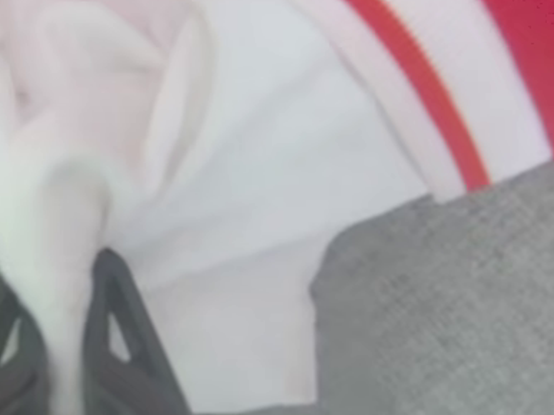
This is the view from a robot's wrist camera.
Given the spot at x=302, y=309 and the spot at x=192, y=17, return the one farther from the camera.
[1] the spot at x=302, y=309
[2] the spot at x=192, y=17
-> 1
What distance is there between the spot at x=360, y=339 and the spot at x=484, y=369?
[1] 24mm
[2] 12mm
-> 1
Distance from camera to the spot at x=195, y=239: does it exceed 50mm?
[1] No
[2] Yes
-> 2
What's the distance to the spot at x=360, y=339 from the camera position?
[1] 248mm
[2] 140mm
-> 2
What is the distance between the spot at x=192, y=17 and the spot at x=264, y=377, measured point to point?
[1] 66mm
[2] 164mm
[3] 41mm
[4] 104mm
-> 1
Tell me how far into the scene the spot at x=264, y=377 sits, measured from the camera.
[1] 270mm
[2] 554mm
[3] 132mm
[4] 1135mm
-> 3
What is the distance between the spot at x=302, y=309 and the spot at x=352, y=355, measured point to point?
[1] 32mm
[2] 15mm
-> 2
